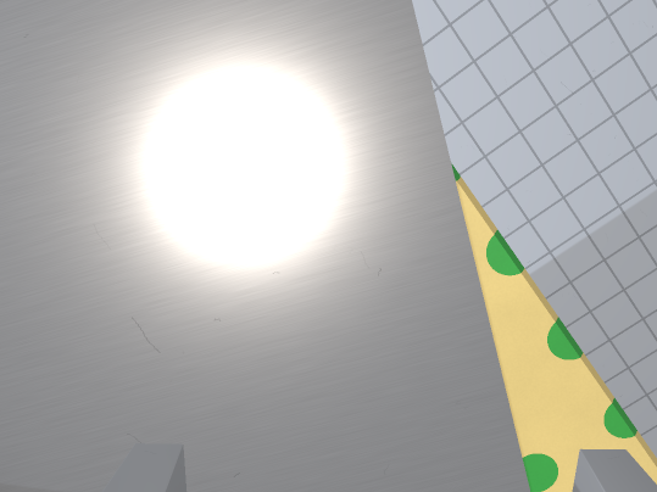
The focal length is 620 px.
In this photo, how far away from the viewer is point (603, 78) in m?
0.820

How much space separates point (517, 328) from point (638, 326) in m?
0.819

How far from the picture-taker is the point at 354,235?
0.200 meters

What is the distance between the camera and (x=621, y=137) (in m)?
0.840

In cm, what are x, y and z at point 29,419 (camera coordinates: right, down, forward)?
(-10.5, 6.1, 22.0)

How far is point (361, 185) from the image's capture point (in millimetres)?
195

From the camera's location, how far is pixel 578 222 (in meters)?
0.874

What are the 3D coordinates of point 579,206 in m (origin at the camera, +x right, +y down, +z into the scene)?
(0.358, -0.056, 0.868)

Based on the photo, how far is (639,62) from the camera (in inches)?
32.01

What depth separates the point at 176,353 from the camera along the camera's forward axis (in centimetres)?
21.2

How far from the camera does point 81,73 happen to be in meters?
0.188

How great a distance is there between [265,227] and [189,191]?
0.086 ft

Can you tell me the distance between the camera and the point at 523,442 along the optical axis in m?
0.220

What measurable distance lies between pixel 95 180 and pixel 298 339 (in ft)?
0.273

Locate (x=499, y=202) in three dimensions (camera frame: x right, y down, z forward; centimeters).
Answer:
(24.3, -6.2, 86.9)
